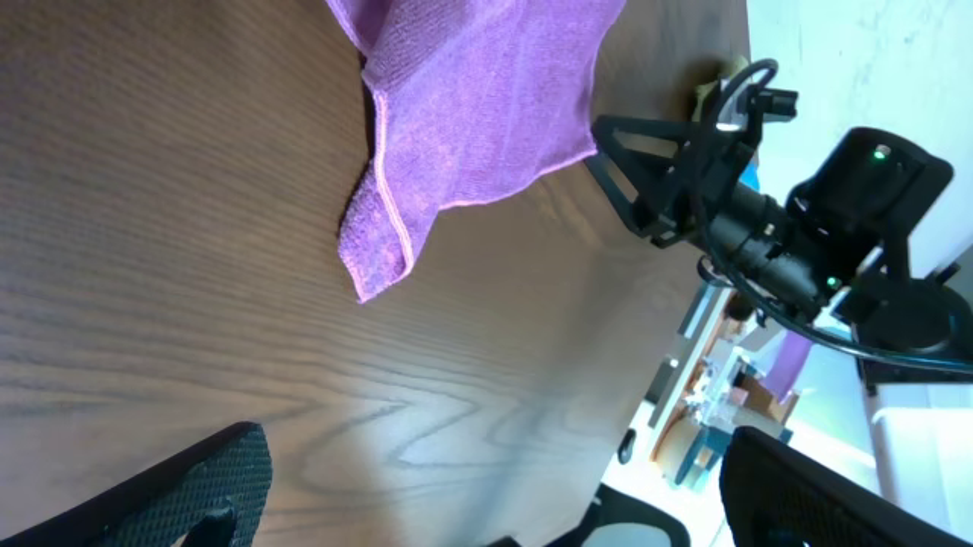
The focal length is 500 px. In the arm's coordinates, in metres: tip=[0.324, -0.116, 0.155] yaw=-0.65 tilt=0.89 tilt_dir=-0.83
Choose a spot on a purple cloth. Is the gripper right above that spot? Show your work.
Purple cloth: pixel (478, 75)
Where the gripper would land: (140, 203)
Gap right in the picture ≈ 0.177 m
Gap up in the picture ≈ 0.019 m
Picture right, in the arm's axes = (cos(yaw), sin(yaw)) = (cos(-0.65), sin(-0.65)) = (0.796, -0.605)
Picture up, in the arm's axes = (-sin(yaw), cos(yaw)) = (0.605, 0.796)
Move = gap right * picture right + gap up * picture up = 0.177 * (0.796, -0.605) + 0.019 * (0.605, 0.796) = (0.152, -0.092) m
Goal = tip + move = (0.324, -0.116) + (0.152, -0.092) = (0.476, -0.208) m
Length of the move = sqrt(0.152^2 + (-0.092)^2) = 0.178 m
Lined up (within 0.02 m)? 0.178 >= 0.02, so no
